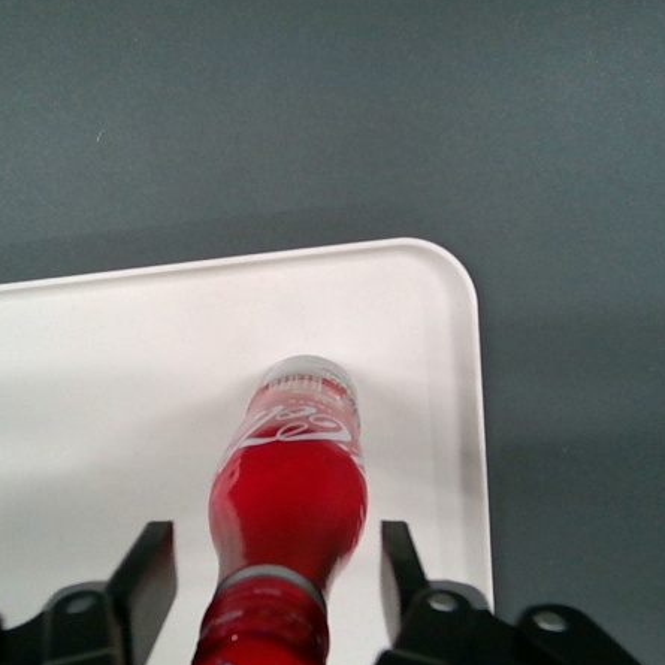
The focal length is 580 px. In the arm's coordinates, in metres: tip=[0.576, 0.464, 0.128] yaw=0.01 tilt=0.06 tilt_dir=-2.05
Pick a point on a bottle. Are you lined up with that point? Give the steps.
Bottle: pixel (287, 498)
Spot straight below the gripper: (269, 548)
Offset right in the image ≈ 0.004 m
Offset up in the image ≈ 0.011 m
Image right, in the arm's axes = (cos(yaw), sin(yaw)) = (cos(0.01), sin(0.01)) = (1.000, 0.010)
Image up, in the arm's axes = (-sin(yaw), cos(yaw)) = (-0.010, 1.000)
Move = offset right × image right + offset up × image up = 0.004 × (1.000, 0.010) + 0.011 × (-0.010, 1.000) = (0.004, 0.011) m
Target = tip + move = (0.576, 0.464) + (0.004, 0.011) = (0.580, 0.475) m
Length of the move = √(0.004² + 0.011²) = 0.012 m
Lined up (within 0.02 m)? 0.012 < 0.02, so yes
